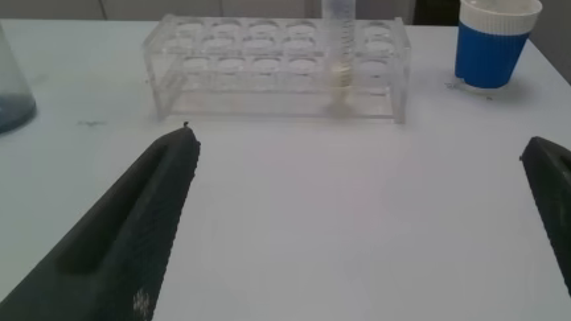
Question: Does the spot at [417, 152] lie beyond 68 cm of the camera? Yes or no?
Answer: No

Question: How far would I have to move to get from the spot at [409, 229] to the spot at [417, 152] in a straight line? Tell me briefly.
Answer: Straight line: 9.2 cm.

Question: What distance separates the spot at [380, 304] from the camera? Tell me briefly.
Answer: Looks like 25.7 cm.

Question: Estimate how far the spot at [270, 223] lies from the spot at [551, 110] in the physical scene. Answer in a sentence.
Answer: They're about 31.4 cm apart.

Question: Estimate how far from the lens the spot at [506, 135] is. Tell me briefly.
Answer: Maybe 38.5 cm.

